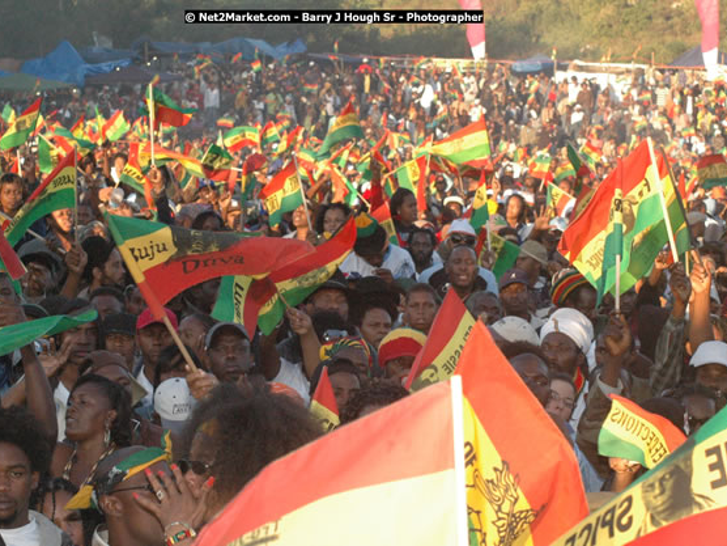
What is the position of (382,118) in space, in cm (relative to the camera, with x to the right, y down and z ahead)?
(45, -365, 3444)

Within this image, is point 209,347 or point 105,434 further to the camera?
point 209,347

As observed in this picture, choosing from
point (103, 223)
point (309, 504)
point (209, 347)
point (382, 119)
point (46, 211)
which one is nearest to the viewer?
point (309, 504)

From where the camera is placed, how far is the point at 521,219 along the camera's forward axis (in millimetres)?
12385

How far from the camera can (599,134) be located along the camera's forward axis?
32351 mm

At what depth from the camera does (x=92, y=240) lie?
843 cm

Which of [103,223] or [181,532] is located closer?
[181,532]

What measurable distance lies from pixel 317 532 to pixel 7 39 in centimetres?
3702

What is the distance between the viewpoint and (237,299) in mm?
6238

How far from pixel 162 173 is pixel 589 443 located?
333 inches

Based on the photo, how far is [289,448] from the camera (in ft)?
12.0

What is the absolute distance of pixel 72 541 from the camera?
14.0 feet

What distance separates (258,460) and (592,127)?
29846mm

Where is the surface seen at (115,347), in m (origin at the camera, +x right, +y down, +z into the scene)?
(-1.12, 0.34, 6.57)

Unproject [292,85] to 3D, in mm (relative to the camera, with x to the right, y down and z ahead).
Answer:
(-1864, -4891, 38060)

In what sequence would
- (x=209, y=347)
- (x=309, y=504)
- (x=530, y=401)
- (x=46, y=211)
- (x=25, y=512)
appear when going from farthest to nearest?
(x=46, y=211)
(x=209, y=347)
(x=25, y=512)
(x=530, y=401)
(x=309, y=504)

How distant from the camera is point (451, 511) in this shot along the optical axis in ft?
8.34

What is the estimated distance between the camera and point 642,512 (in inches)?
106

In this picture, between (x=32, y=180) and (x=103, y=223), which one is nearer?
(x=103, y=223)

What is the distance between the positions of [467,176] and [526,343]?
24.2ft

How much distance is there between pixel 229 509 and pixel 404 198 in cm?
767

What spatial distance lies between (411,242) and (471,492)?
21.9ft

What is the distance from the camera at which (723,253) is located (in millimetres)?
9894
